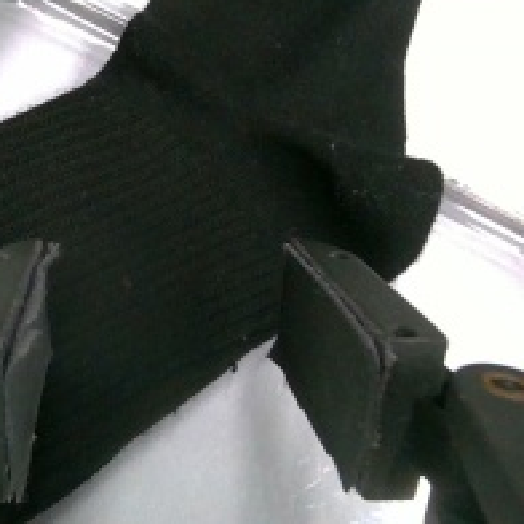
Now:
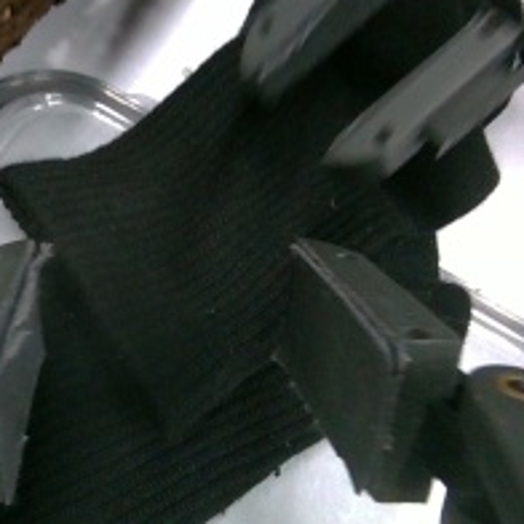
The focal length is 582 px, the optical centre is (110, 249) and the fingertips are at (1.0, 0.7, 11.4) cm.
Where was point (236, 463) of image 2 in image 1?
[187, 360]
